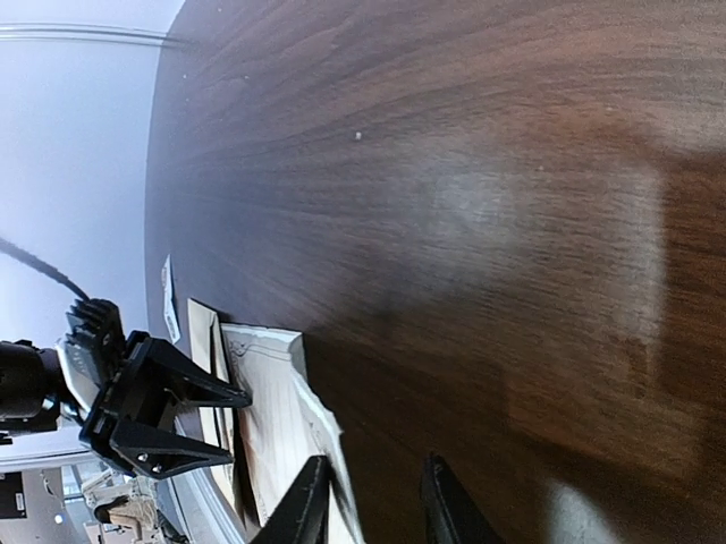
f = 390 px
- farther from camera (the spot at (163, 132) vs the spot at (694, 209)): The spot at (163, 132)
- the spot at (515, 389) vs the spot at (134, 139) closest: The spot at (515, 389)
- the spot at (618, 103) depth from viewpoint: 0.071 m
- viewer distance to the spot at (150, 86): 0.705 m
